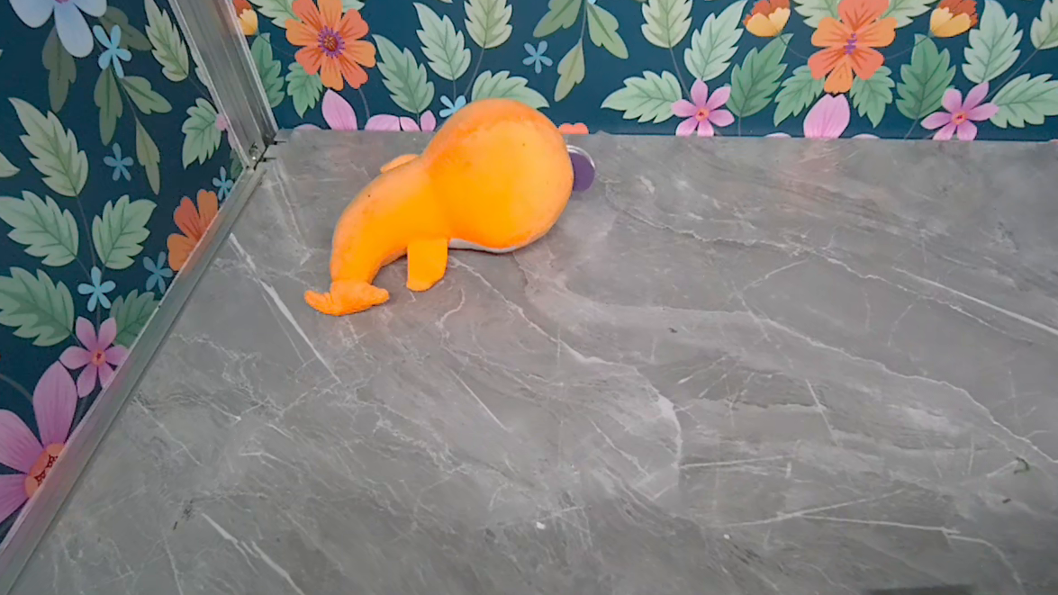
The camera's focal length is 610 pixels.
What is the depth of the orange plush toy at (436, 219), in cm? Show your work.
True size ~ 22.0 cm
Edge pixels: (316, 309), (558, 130)
Size in the image = sqrt((558 - 316)**2 + (309 - 130)**2) = 301 px
Distance from the camera = focal length * true size / size in the image = 610 * 22.0 / 301 = 44.6 cm
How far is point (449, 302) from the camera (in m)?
0.47
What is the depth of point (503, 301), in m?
0.47
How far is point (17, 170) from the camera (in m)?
0.42
